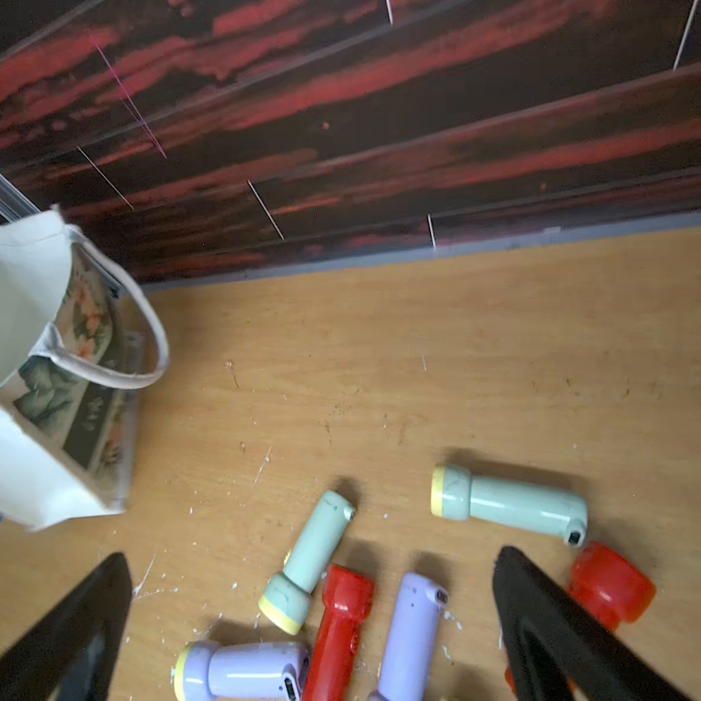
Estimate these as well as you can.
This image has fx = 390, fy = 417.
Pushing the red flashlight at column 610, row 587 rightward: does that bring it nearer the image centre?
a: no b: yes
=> a: no
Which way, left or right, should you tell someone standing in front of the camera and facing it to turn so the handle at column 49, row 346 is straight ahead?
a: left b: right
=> b: right
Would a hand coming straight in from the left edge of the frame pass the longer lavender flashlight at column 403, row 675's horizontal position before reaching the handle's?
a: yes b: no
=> b: no
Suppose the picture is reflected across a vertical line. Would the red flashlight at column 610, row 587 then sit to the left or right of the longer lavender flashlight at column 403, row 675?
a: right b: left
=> b: left
